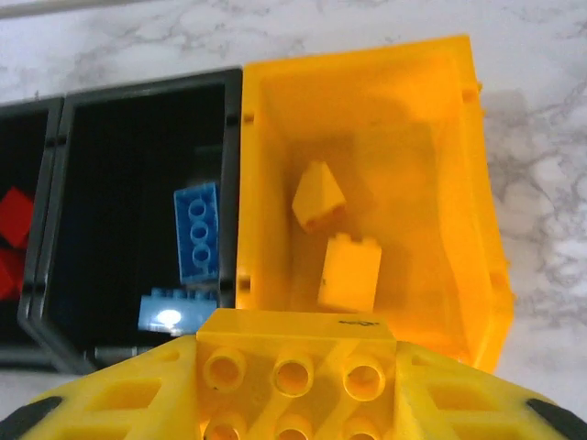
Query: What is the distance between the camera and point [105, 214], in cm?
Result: 24.7
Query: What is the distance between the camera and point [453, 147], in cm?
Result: 19.4
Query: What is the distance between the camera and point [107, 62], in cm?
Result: 33.4
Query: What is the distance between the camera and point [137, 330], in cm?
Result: 24.6
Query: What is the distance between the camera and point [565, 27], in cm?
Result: 24.9
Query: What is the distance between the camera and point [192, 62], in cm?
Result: 31.2
